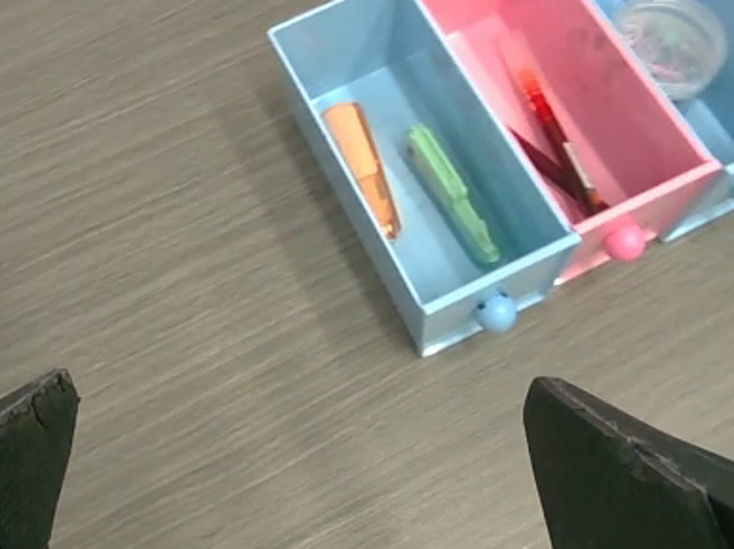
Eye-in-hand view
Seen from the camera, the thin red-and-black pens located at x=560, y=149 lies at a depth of 41.0 cm.
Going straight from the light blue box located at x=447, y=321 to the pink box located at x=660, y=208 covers 11.4 cm.
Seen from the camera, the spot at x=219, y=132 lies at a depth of 42.8 cm.
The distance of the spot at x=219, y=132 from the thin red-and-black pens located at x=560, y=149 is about 19.0 cm.
